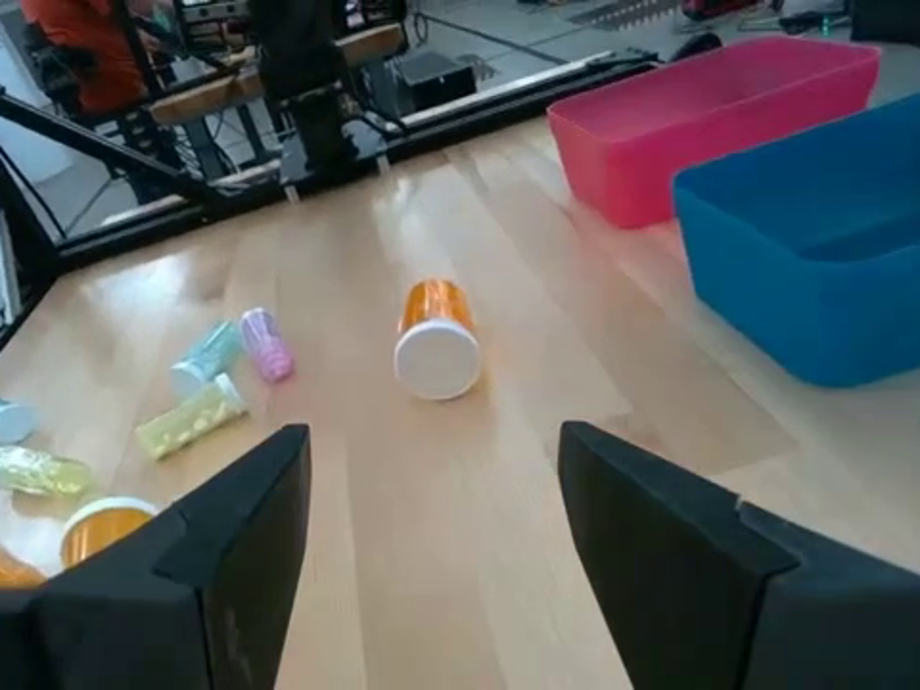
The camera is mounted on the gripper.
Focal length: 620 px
If someone looked at this image through the back of the sheet, on which side of the orange bottle at column 437, row 357 would they see the pink-tinted bottle at column 267, row 351, left or right?
right
Would shifting the pink-tinted bottle at column 267, row 351 a little to the left in the picture bring it closer to the orange bottle at column 437, row 357 there?
no
